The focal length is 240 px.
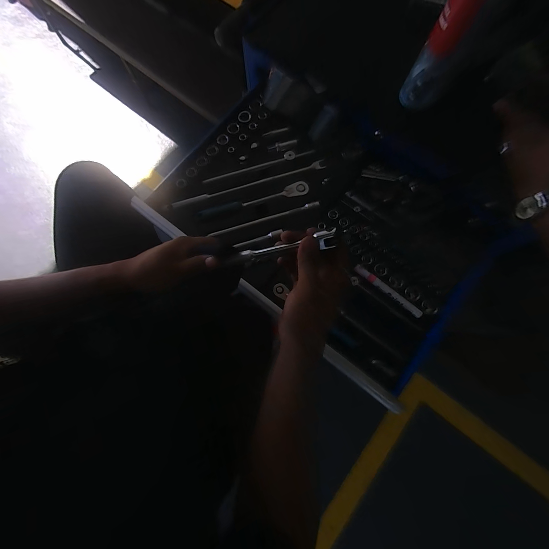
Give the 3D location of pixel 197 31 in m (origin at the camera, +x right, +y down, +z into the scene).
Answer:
(-0.357, -1.120, 1.107)

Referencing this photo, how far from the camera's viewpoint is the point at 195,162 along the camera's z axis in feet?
1.636

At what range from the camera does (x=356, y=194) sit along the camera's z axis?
493mm

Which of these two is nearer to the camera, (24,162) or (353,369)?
(353,369)

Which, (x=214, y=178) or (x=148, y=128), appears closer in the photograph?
(x=214, y=178)

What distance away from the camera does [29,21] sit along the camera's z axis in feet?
5.408

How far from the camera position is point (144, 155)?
1.580m

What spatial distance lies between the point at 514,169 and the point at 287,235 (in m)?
0.412

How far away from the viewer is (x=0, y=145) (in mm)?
1469

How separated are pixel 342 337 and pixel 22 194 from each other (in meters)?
1.941

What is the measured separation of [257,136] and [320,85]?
152mm

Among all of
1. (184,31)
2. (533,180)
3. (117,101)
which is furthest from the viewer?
(117,101)

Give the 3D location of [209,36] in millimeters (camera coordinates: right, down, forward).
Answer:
(-297, -1093, 1102)

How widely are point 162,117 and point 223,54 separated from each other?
76.4cm

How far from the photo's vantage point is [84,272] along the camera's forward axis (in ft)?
1.001

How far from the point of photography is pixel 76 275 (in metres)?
0.304

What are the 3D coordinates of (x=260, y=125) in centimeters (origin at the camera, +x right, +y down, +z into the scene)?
(-3.0, -31.9, 51.4)

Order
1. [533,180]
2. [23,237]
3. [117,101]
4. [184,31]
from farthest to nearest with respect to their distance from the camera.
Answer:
1. [117,101]
2. [23,237]
3. [184,31]
4. [533,180]

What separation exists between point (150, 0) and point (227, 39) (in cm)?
43.9

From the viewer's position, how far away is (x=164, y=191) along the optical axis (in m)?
0.493

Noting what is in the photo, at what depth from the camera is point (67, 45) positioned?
168.2 centimetres

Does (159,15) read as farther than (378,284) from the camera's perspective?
Yes

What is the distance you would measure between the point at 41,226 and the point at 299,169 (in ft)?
5.648
